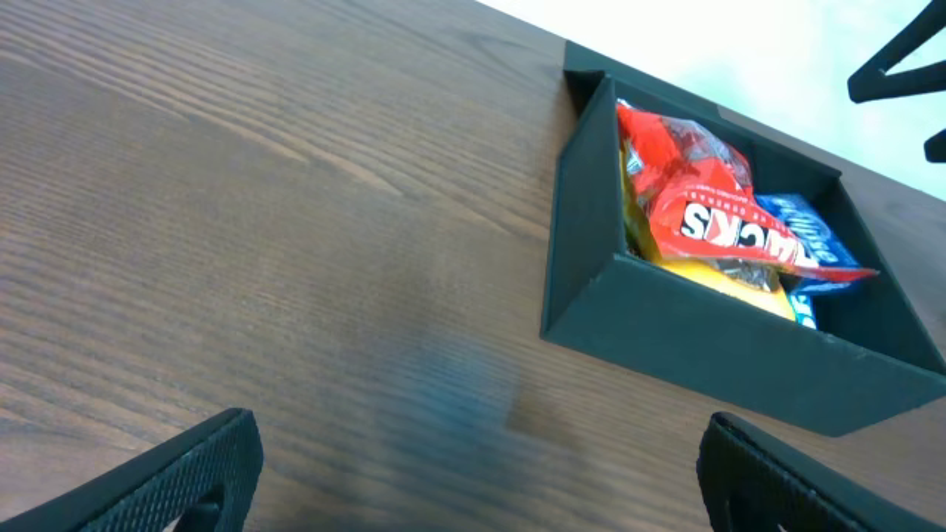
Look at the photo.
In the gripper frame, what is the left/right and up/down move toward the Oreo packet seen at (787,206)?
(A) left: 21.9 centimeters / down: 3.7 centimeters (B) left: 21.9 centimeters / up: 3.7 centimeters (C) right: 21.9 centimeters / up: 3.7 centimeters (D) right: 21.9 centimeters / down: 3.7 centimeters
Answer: D
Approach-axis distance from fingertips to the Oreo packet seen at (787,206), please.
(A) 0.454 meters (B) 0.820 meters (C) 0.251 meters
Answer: C
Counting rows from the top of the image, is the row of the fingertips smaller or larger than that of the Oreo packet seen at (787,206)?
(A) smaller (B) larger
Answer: B
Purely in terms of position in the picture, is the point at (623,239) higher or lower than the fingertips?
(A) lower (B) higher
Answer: B
